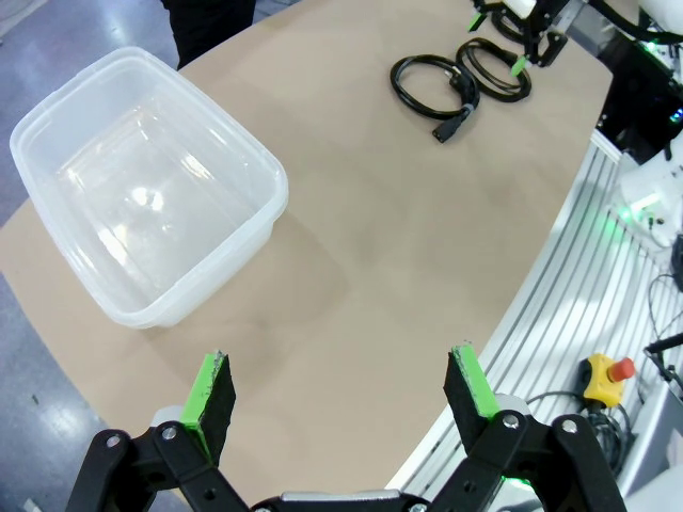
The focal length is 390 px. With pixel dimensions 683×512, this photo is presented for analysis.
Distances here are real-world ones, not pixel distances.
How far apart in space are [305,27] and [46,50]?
2.267 meters

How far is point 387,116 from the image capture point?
542mm

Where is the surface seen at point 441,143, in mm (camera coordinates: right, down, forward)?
(148, -175, 538)

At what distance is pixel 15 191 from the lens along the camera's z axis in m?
1.297

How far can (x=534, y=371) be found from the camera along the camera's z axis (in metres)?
0.589

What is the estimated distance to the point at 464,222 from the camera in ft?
1.628

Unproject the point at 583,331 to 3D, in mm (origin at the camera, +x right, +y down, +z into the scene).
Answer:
(461, 131, 629)

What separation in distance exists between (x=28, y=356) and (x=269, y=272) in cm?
134.6

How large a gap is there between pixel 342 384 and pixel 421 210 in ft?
0.790

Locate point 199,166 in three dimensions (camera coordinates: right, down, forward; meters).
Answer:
(-0.182, -0.122, 0.464)

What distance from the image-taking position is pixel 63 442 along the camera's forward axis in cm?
102.6

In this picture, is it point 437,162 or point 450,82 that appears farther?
point 450,82

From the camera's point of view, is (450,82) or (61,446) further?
(61,446)

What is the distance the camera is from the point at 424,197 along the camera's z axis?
500mm

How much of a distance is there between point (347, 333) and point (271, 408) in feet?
0.383

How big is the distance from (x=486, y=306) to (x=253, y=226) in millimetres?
299

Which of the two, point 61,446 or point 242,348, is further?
point 61,446

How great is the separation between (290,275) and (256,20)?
1970 millimetres

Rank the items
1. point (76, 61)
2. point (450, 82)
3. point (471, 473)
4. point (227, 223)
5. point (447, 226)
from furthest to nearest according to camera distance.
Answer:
point (76, 61) > point (450, 82) > point (447, 226) > point (227, 223) > point (471, 473)

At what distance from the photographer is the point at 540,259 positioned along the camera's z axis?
66.5cm

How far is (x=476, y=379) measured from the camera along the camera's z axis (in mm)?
115

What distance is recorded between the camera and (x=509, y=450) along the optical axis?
3.24 inches

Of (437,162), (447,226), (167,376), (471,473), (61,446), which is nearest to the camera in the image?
(471,473)
